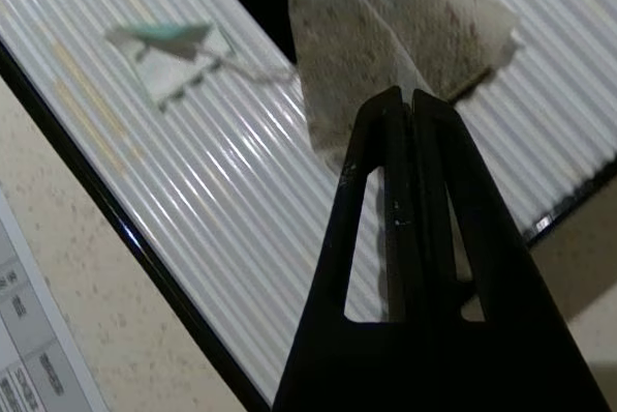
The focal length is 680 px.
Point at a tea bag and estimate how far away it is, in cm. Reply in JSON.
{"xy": [392, 27], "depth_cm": 13.6}
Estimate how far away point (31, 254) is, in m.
0.307
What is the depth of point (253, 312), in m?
0.135
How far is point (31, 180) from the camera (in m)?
0.314
